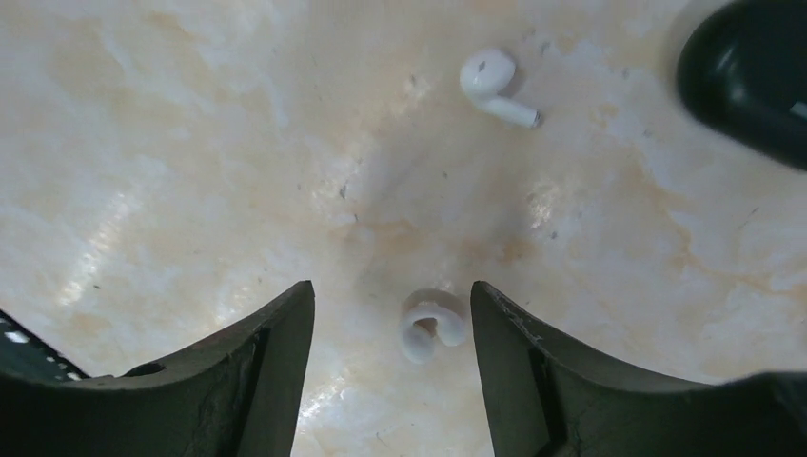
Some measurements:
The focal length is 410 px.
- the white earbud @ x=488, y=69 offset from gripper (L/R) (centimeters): 3.1 right
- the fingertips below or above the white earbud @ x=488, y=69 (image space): below
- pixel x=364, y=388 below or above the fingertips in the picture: below
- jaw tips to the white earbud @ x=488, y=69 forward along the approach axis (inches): 1.7
